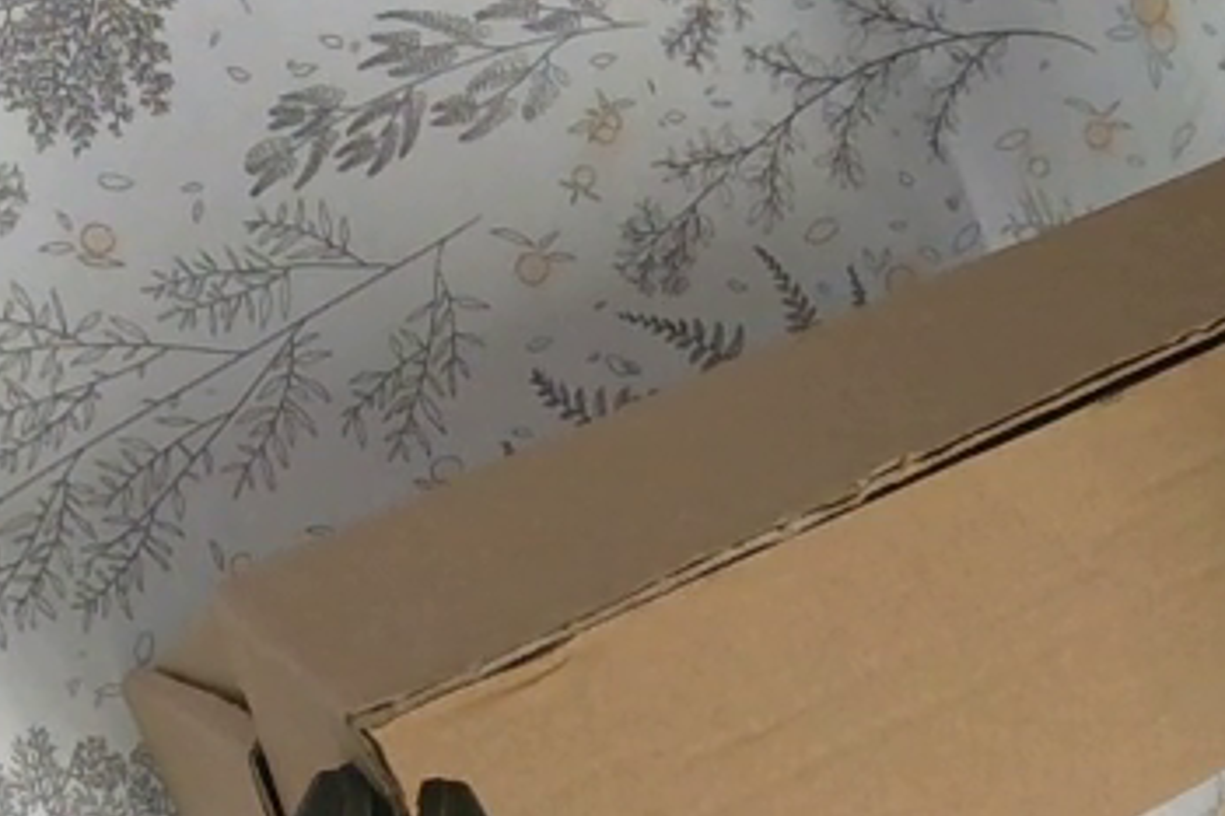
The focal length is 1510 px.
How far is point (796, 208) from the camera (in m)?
0.401
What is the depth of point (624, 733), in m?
0.190
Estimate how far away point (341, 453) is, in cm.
36.9
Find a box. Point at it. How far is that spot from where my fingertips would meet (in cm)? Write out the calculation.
Where the fingertips would meet: at (408, 805), depth ~ 14.9 cm
Box: at (852, 625), depth ~ 19.9 cm
Forward = object depth - fingertip depth = 19.9 - 14.9 = 5.0 cm
Right of the fingertips ~ 5.8 cm
Down from the fingertips ~ -1.7 cm
Distance = sqrt(forward**2 + right**2 + down**2) = sqrt(5.0**2 + 5.8**2 + (-1.7)**2) = 7.8 cm
